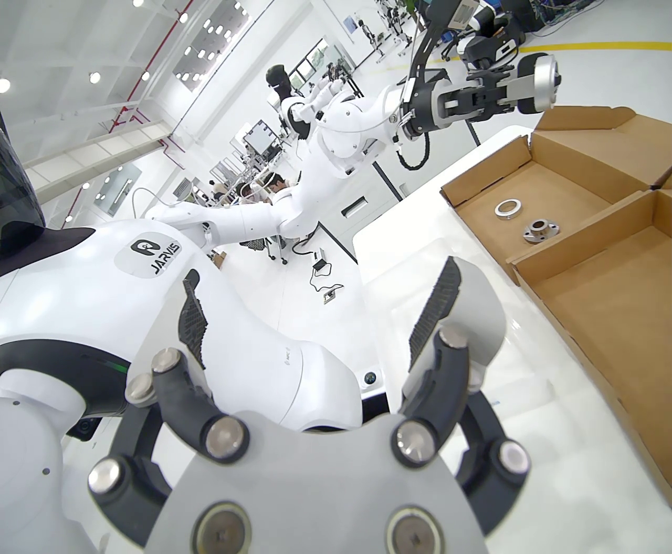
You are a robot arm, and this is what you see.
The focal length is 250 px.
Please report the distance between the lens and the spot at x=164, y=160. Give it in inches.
about 218.2 inches

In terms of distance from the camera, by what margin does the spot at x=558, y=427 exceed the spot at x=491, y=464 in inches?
about 8.9 inches

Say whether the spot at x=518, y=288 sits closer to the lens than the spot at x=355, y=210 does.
yes

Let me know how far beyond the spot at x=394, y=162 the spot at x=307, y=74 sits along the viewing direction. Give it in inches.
about 135.1 inches

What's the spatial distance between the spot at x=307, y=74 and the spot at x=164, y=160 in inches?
about 142.9 inches

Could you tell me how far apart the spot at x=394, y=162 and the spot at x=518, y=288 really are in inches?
about 30.9 inches

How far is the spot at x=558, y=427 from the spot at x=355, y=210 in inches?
about 38.3 inches

